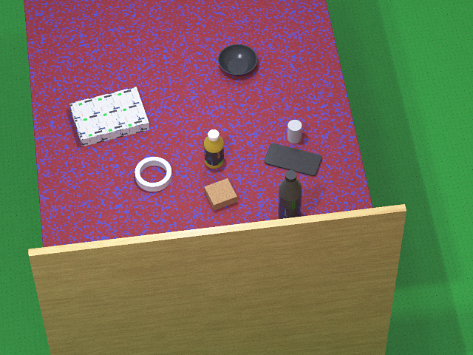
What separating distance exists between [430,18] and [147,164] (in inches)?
60.61

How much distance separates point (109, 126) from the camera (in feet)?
14.240

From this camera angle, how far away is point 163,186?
424.8 centimetres

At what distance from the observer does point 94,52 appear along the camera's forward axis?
4.539 m

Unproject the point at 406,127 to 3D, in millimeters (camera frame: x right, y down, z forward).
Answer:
(569, -167, 5126)

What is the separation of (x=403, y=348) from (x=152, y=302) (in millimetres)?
1015

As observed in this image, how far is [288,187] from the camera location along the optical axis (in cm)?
406.0

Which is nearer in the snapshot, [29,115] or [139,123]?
[139,123]

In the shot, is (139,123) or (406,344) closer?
(139,123)

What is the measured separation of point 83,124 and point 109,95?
12.4cm

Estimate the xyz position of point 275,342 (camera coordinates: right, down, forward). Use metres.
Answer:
(0.107, 0.456, 4.234)

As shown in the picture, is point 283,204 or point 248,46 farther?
point 248,46

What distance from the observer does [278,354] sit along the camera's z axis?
4293mm

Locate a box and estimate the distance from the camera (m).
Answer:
(220,194), 4.213 m

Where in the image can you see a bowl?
(237, 60)

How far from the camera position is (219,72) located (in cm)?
449.3

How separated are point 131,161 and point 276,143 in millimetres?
409

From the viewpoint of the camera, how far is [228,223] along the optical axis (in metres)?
4.191

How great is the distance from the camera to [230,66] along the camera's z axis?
4501 mm
